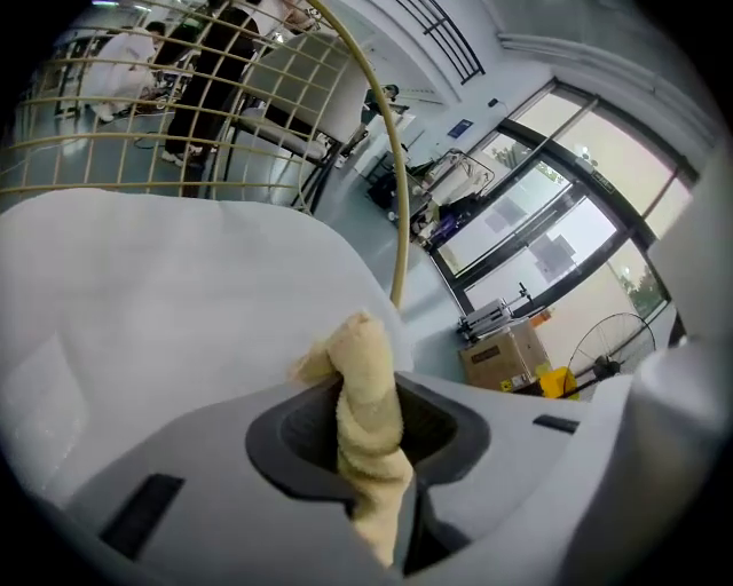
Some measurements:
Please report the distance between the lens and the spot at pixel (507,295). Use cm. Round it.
Roughly 186 cm from the viewpoint.
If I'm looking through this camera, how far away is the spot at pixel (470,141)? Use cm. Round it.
Around 215 cm.
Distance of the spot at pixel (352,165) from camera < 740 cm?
yes
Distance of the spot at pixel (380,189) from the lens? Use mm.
Close to 2510 mm.
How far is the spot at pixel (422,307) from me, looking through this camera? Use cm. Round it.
Somewhere near 148 cm.
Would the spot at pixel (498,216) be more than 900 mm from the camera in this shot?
yes
